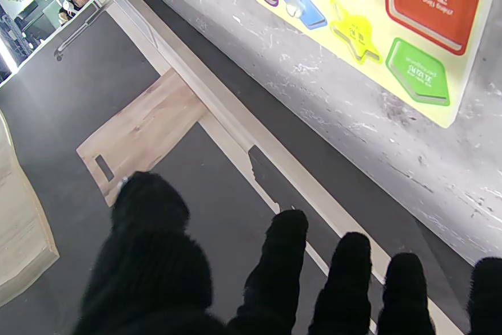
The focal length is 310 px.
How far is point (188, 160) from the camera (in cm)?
58.3
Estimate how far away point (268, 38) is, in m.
0.322
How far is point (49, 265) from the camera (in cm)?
57.2
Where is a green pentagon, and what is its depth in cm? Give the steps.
Position in the image: (418, 71)
Edge pixels: (387, 57), (449, 93)
Size in the image = sqrt((449 - 387)^2 + (93 - 57)^2) = 72 px
Actual size: about 4.4 cm
Distance = focal length * actual size / size in the image = 310 * 4.4 / 72 = 18.9 cm
